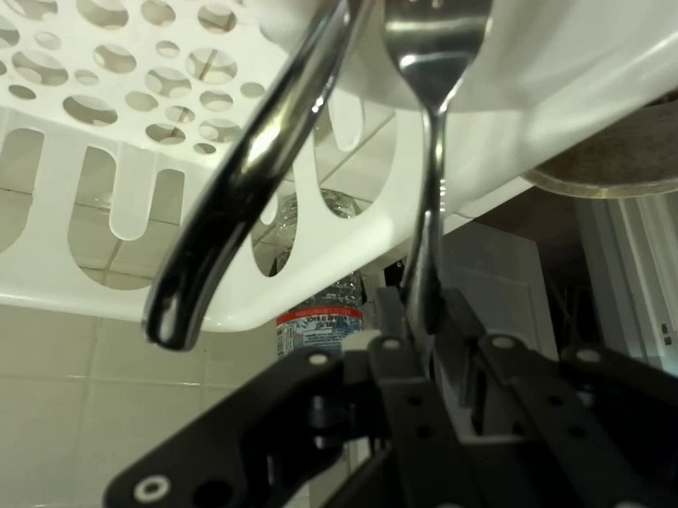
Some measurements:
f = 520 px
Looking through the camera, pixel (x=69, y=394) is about 0.49 meters away.
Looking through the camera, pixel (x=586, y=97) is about 0.14 meters away.
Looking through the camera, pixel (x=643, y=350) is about 1.22 meters away.
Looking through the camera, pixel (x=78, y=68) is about 0.27 meters away.
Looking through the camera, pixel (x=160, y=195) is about 0.40 meters away.
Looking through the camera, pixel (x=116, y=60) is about 0.27 meters away.
